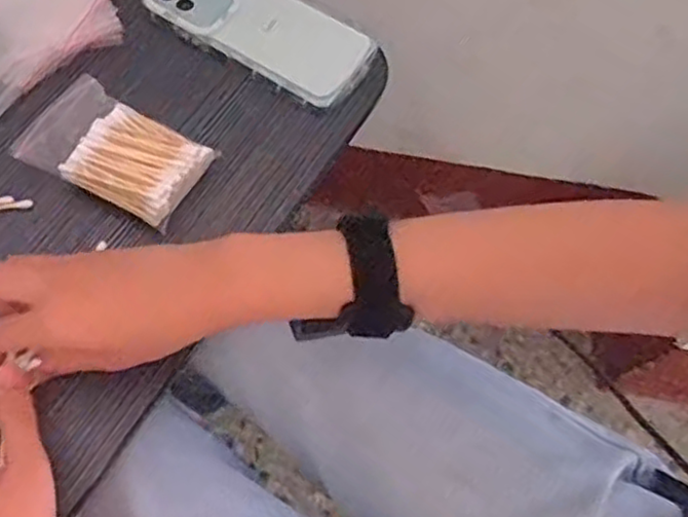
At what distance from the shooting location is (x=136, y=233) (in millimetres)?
424

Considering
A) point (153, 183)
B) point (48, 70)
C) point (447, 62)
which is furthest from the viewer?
point (447, 62)

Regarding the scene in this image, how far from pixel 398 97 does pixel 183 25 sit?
1.174ft

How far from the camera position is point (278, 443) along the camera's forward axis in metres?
0.455

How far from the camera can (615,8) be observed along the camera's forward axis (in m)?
0.663

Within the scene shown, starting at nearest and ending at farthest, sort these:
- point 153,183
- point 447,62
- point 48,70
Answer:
point 153,183
point 48,70
point 447,62

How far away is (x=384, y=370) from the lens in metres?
0.440

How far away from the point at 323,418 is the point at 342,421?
0.036ft

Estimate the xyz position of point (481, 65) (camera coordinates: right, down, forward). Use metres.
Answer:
(0.135, -0.198, 0.754)

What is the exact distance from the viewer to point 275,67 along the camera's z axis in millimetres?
483

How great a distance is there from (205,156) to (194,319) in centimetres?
13.2

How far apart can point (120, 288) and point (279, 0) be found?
27.7cm

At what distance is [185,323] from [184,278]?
0.073 feet

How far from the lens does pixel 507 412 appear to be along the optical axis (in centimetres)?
47.0

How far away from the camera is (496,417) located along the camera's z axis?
45.8 centimetres

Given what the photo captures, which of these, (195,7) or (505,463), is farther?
(195,7)

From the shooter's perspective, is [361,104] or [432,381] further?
[361,104]

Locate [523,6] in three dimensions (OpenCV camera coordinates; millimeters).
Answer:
(160, -233, 685)

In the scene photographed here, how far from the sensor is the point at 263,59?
0.485 m

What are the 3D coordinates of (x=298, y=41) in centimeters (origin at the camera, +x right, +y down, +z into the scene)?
(-3.3, -15.4, 49.8)

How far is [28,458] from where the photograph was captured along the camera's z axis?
33.3 centimetres

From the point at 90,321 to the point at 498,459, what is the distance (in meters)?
0.248

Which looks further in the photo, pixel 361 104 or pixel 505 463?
pixel 361 104
